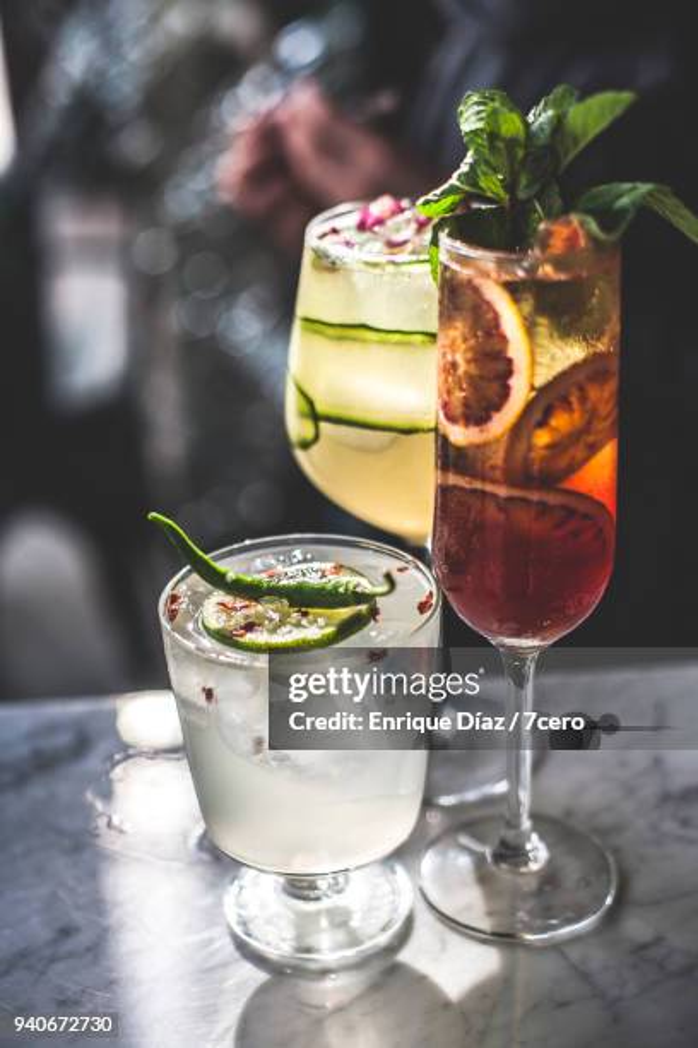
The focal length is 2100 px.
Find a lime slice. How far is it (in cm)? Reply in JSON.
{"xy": [284, 617], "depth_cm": 61.0}
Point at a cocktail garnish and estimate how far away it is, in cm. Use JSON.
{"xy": [283, 584], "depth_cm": 61.4}
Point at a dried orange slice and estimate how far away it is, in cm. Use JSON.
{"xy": [479, 360], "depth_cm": 60.1}
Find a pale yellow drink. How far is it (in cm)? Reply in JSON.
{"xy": [368, 367], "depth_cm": 70.9}
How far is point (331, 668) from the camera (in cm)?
59.4
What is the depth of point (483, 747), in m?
0.780
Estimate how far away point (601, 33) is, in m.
0.942
